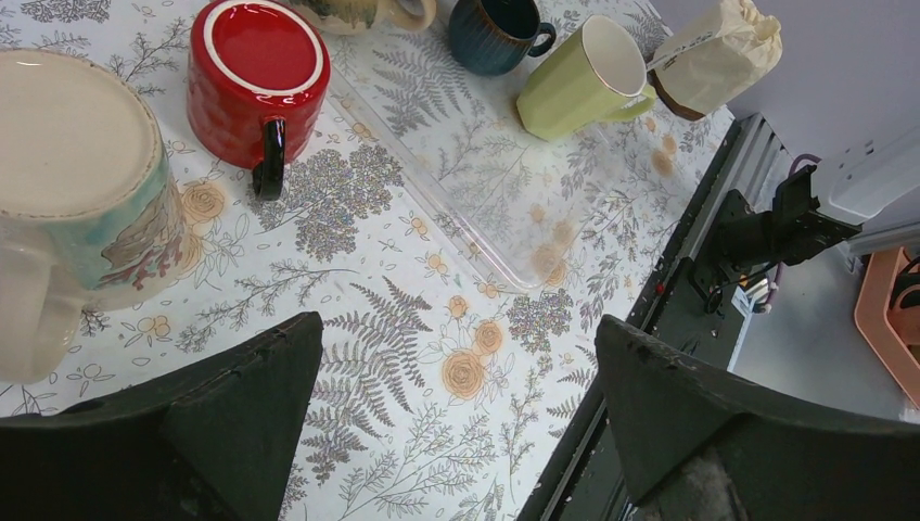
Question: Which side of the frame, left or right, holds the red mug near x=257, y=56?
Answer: left

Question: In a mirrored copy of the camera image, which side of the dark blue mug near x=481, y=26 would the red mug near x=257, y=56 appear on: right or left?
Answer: right

